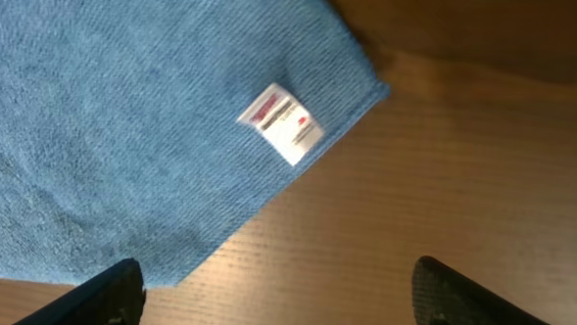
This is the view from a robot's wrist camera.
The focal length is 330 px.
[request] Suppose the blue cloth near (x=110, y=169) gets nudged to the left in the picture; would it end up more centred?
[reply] no
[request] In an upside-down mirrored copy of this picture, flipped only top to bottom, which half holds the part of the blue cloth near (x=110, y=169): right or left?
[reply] left
